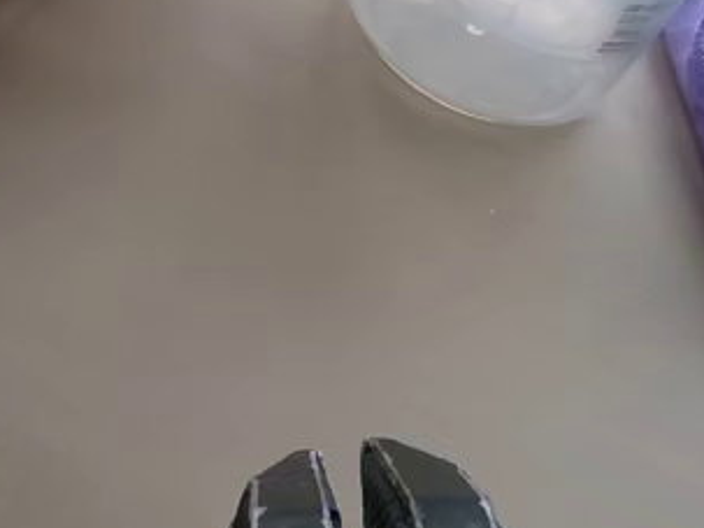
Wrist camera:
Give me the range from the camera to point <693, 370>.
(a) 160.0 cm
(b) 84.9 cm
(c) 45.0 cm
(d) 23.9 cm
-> (d) 23.9 cm
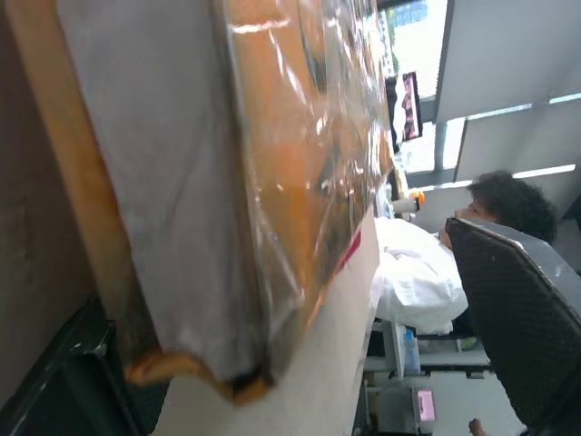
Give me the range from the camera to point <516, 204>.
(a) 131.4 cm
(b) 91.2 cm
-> (b) 91.2 cm
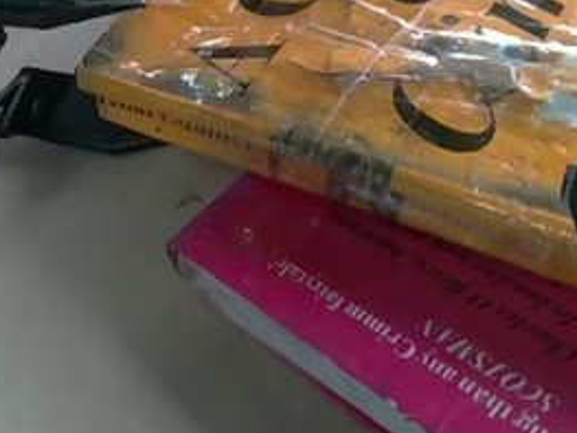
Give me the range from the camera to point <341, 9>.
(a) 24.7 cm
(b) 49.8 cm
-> (a) 24.7 cm
